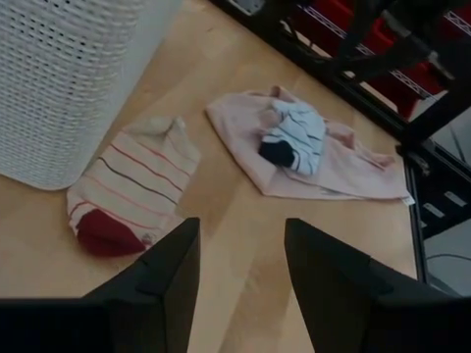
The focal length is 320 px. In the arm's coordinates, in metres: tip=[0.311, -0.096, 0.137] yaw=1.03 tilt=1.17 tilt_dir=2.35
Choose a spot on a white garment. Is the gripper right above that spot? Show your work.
White garment: pixel (301, 128)
Where the gripper would land: (120, 340)
Gap right in the image ≈ 0.171 m
Gap up in the image ≈ 0.271 m
Image right, in the arm's axes = (cos(yaw), sin(yaw)) = (cos(1.03), sin(1.03)) = (0.515, 0.857)
Image up, in the arm's axes = (-sin(yaw), cos(yaw)) = (-0.857, 0.515)
Move = gap right · image right + gap up · image up = 0.171 · (0.515, 0.857) + 0.271 · (-0.857, 0.515) = (-0.144, 0.286) m
Target = tip + move = (0.311, -0.096) + (-0.144, 0.286) = (0.167, 0.190) m
Distance to move = √((-0.144)² + 0.286²) = 0.320 m
Lined up (within 0.02 m)? 0.320 ≥ 0.02, so no
